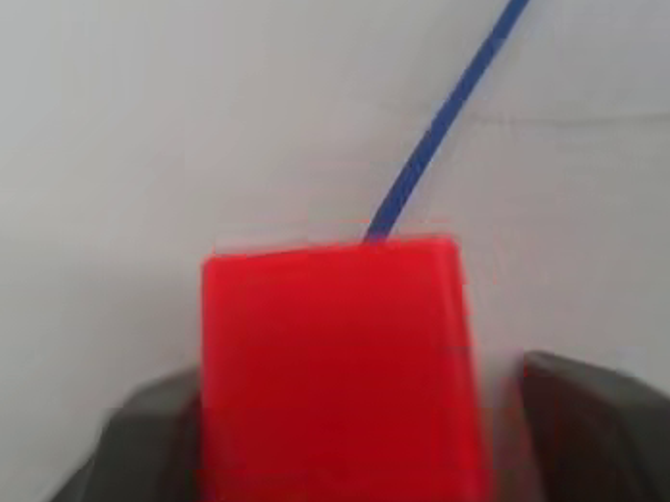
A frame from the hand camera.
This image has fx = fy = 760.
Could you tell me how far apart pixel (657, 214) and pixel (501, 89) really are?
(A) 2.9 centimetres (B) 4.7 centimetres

(A)

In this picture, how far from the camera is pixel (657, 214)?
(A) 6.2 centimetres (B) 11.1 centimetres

(B)

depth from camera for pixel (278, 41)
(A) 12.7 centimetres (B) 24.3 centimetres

(A)

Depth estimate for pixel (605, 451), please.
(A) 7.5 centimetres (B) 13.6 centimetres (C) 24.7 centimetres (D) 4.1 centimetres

(A)

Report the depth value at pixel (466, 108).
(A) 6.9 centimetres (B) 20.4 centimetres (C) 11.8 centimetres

(C)

